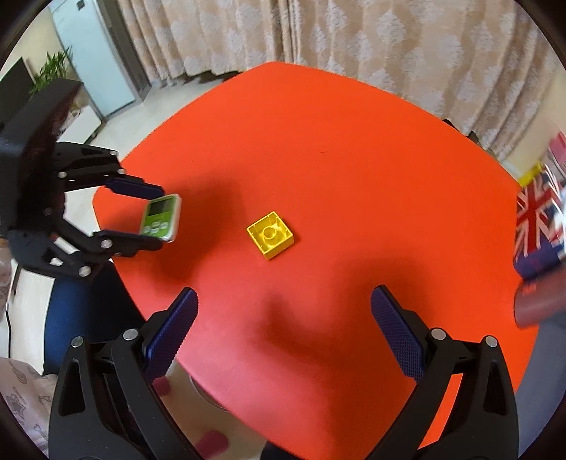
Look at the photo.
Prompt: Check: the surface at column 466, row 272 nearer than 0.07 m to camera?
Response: No.

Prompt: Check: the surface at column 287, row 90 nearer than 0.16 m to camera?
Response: No.

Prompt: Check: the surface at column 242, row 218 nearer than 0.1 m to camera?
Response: No.

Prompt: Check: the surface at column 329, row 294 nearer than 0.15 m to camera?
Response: No.

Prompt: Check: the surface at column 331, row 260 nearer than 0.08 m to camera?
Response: No.

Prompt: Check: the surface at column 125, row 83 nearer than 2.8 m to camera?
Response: Yes.

